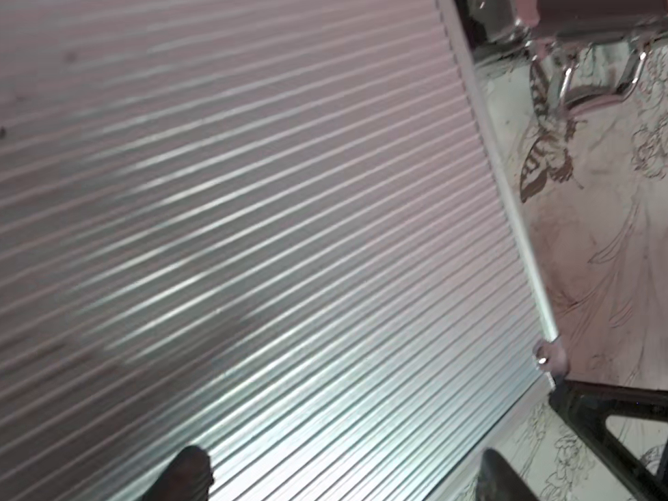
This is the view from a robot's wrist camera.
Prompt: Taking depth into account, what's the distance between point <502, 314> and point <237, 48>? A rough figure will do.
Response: 5 inches

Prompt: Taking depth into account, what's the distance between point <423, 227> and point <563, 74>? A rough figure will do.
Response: 7 inches

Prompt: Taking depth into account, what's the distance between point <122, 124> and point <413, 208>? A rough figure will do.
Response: 4 inches

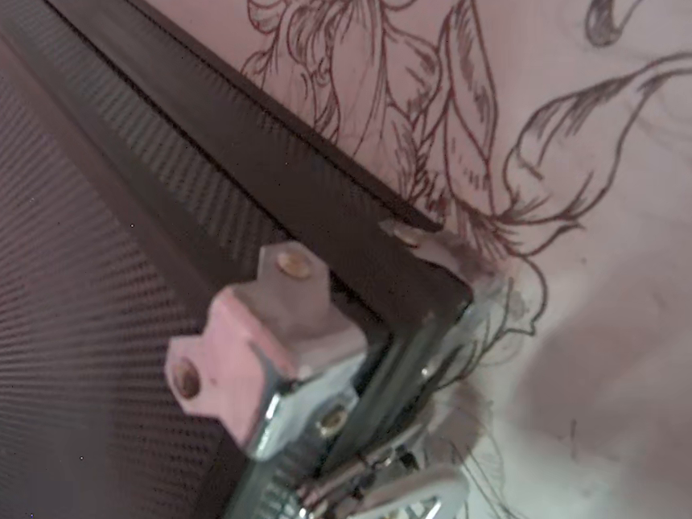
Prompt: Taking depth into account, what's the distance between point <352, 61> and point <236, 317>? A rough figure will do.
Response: 3 inches

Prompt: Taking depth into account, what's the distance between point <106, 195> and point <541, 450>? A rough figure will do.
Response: 4 inches

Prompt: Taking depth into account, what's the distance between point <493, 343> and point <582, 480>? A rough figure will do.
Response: 1 inch

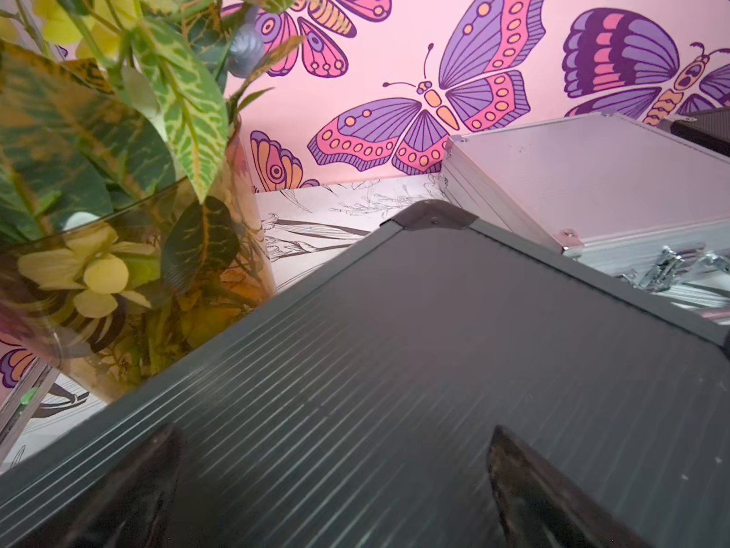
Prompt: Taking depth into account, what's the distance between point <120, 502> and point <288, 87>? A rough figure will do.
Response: 18 inches

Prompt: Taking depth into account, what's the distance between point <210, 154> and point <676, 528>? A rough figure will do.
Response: 7 inches

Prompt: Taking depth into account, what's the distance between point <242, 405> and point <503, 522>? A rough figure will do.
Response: 4 inches

